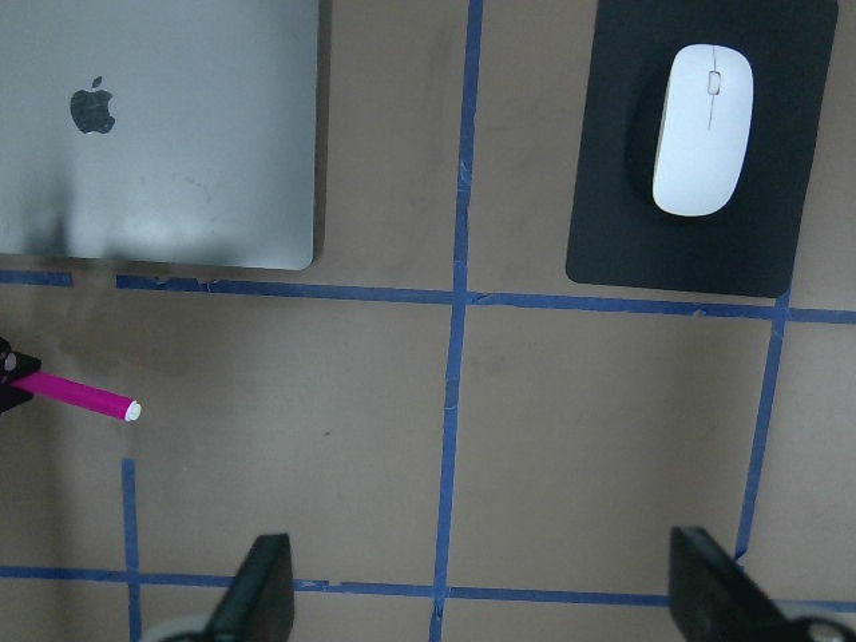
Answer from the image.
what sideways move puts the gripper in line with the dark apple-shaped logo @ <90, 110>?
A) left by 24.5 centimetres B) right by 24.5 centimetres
A
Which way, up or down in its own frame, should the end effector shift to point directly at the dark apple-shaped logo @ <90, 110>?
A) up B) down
A
